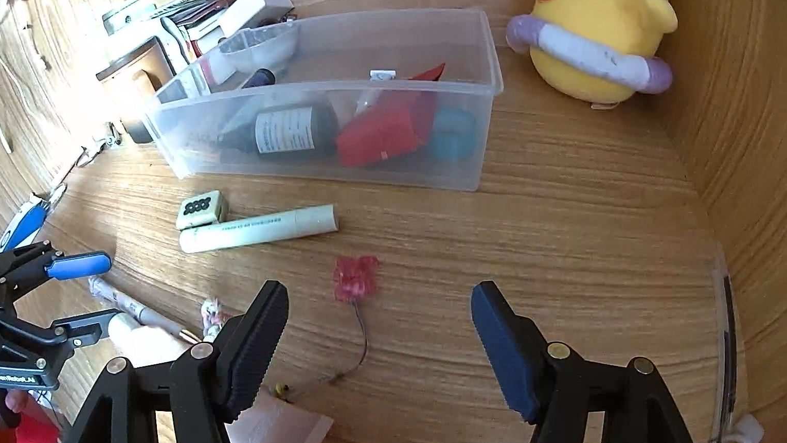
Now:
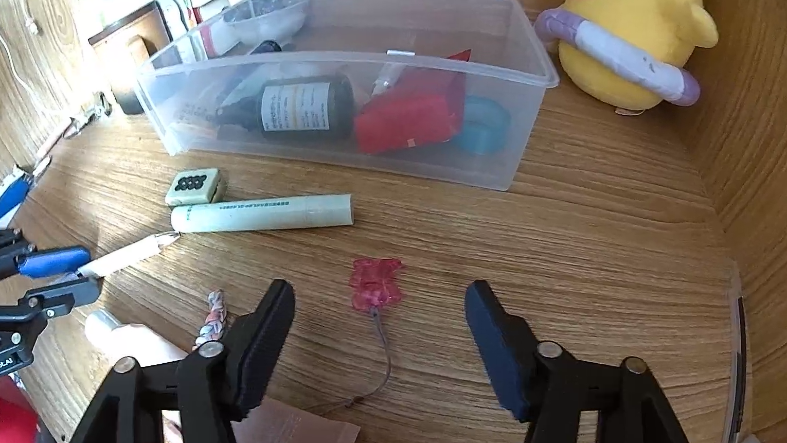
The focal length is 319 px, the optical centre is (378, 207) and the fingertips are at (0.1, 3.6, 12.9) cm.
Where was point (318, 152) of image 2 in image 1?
[307, 168]
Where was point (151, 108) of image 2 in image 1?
[159, 137]
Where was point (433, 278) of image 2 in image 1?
[407, 272]
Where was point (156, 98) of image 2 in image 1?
[163, 127]
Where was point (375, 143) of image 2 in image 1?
[355, 158]
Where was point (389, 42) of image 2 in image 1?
[373, 61]
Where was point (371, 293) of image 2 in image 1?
[351, 286]
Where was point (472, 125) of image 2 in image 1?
[445, 135]
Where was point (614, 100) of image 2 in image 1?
[588, 96]
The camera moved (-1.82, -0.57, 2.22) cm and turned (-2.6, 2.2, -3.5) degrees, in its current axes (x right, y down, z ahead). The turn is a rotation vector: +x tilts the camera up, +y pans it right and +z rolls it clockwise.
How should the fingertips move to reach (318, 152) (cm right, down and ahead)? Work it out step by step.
In image 1: (307, 168)
Lens distortion: small
With the camera's turn undone = (307, 168) rotated by (2.6, -2.2, 3.5) degrees = (297, 148)
Disparity in x = 297 - 318 = -21 px
Pixels from centre = 297 - 378 = -81 px
Depth = (focal length * move right - pixels from centre * move ahead) / disparity = (319 * (-1.82) - (-81) * 2.22) / (-21) = (-580.58 - (-179.82)) / (-21) = -400.76 / (-21) = 19.1 cm
Right of the camera: about -3.7 cm
Down from the camera: about -3.4 cm
Offset = (right, down, depth) - fingertips = (-3.7, -3.4, 19.1) - (0.1, 3.6, 12.9) = (-3.8, -7.0, 6.2) cm
Between the fingers? no
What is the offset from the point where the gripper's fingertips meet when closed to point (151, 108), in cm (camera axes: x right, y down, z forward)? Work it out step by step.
In image 1: (159, 137)
Lens distortion: too large to triangulate
Depth by eye: about 18.1 cm
Right of the camera: about -16.6 cm
Down from the camera: about -7.2 cm
Offset = (right, down, depth) - fingertips = (-16.6, -7.2, 18.1) - (0.1, 3.6, 12.9) = (-16.7, -10.8, 5.2) cm
Between the fingers? no
